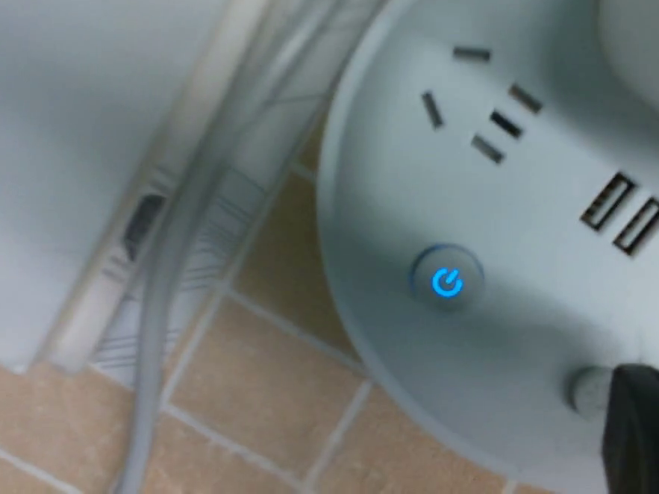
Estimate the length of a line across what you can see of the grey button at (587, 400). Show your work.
True size: about 1.2 cm
Edges: (585, 419), (593, 367)
Size in the image = sqrt((593 - 585)^2 + (419 - 367)^2) = 53 px
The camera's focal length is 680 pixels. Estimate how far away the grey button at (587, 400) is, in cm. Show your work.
Distance from the camera = focal length * true size / size in the image = 680 * 1.2 / 53 = 15.4 cm
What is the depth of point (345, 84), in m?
0.15
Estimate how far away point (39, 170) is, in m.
0.15
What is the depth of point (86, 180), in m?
0.15
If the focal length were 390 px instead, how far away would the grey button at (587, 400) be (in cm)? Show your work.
Distance from the camera = focal length * true size / size in the image = 390 * 1.2 / 53 = 8.8 cm
